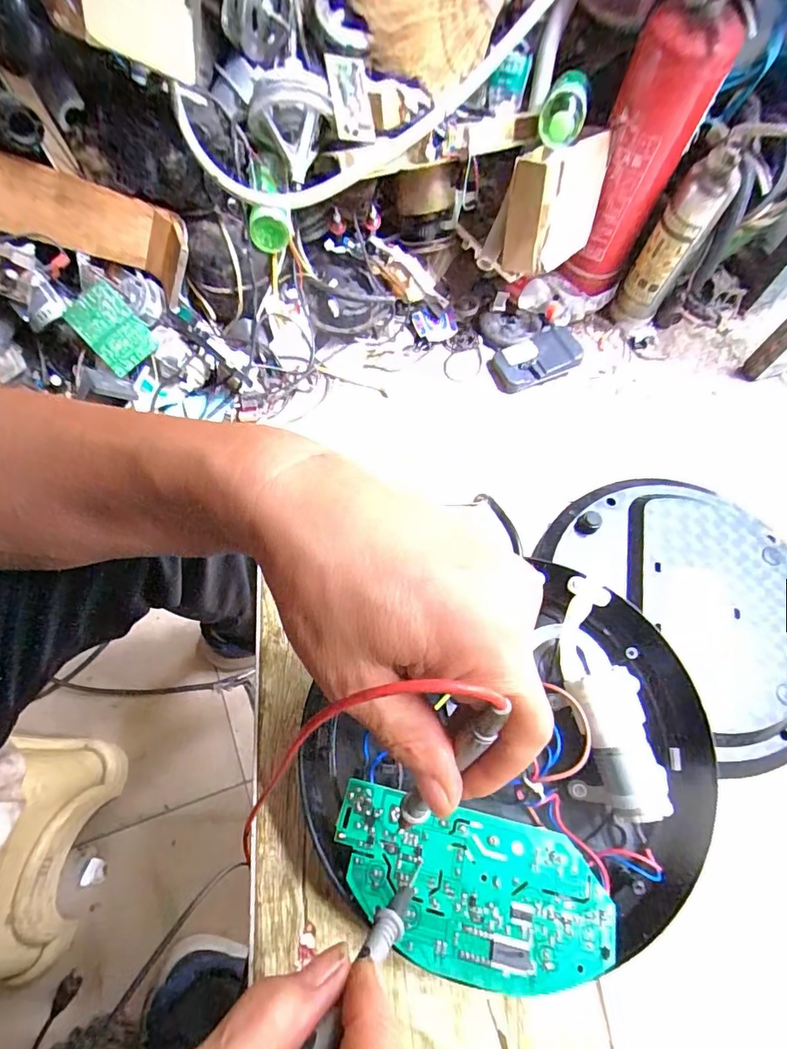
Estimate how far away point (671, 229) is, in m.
0.873
